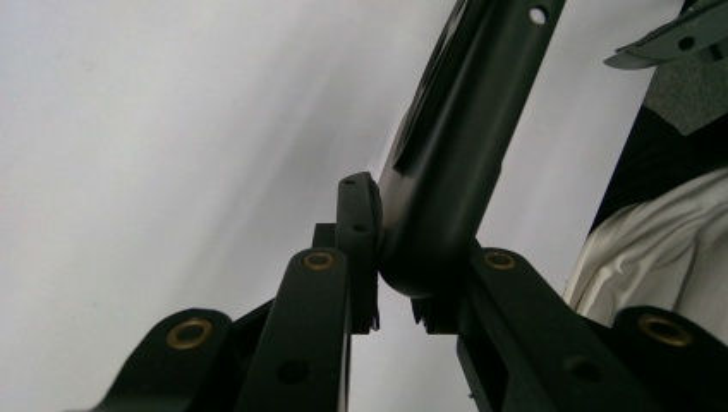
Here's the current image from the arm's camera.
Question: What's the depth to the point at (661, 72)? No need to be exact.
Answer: Roughly 98cm.

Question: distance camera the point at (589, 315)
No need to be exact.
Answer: Approximately 31cm.

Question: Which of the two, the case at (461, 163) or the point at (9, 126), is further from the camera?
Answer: It would be the point at (9, 126).

